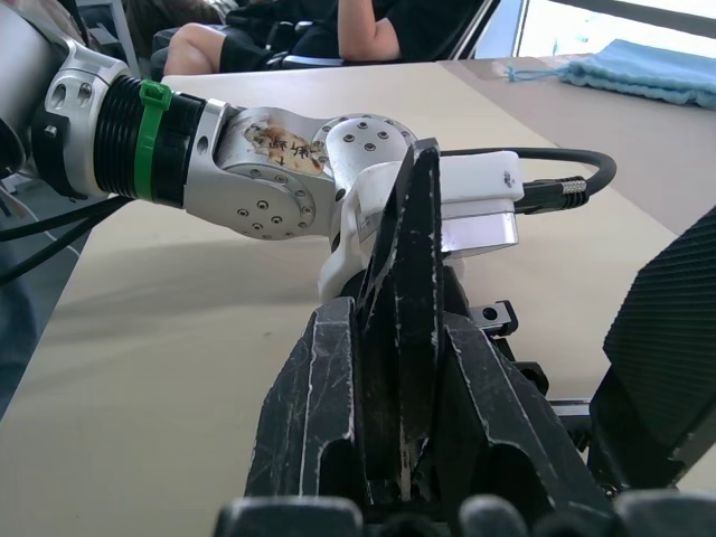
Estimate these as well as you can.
Q1. Report the point-to-point distance between pixel column 224, row 501 and pixel column 166, row 113. (in inches)
A1. Around 6.4 inches.

Q2. How far do you reckon pixel column 502, row 100 is from pixel column 479, row 22? (in inches)
A2. Around 29.0 inches.

Q3. Camera-wise, pixel column 166, row 113 or pixel column 502, row 100, which is closer?
A3. Pixel column 166, row 113.

Q4. Between pixel column 479, row 22 and pixel column 91, row 385, which is nearer the lens?
A4. Pixel column 91, row 385.

